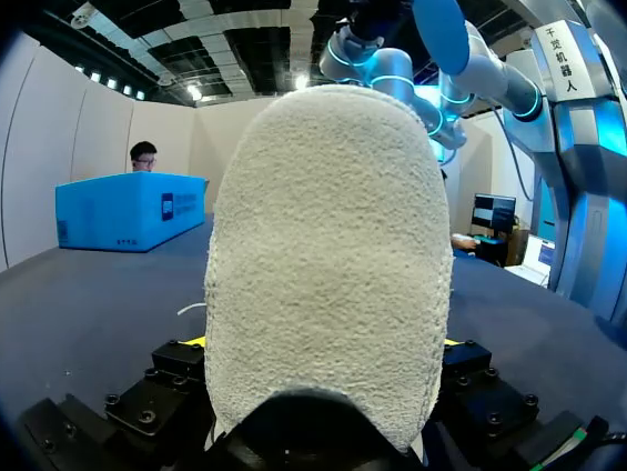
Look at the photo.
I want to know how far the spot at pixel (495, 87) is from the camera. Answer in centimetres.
Approximately 31.4 cm.

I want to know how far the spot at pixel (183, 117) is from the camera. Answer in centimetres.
Approximately 218.0 cm.

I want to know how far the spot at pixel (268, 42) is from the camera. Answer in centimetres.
Approximately 355.4 cm.

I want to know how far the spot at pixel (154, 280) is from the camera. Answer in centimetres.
Approximately 23.4 cm.

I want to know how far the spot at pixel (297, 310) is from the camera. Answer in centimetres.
Approximately 5.2 cm.

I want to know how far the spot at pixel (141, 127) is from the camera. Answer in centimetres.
Approximately 180.1 cm.

